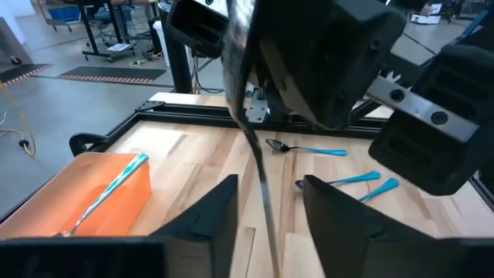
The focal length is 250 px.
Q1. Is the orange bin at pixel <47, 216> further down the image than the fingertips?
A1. Yes

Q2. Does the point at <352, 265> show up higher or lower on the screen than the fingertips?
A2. Lower

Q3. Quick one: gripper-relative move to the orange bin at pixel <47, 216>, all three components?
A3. Left: 30.7 centimeters, down: 17.2 centimeters, forward: 20.6 centimeters

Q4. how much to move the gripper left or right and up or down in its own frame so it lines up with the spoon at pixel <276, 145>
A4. Right: 4.7 centimeters, down: 13.6 centimeters

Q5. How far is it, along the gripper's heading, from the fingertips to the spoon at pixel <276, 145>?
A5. 40.4 centimeters

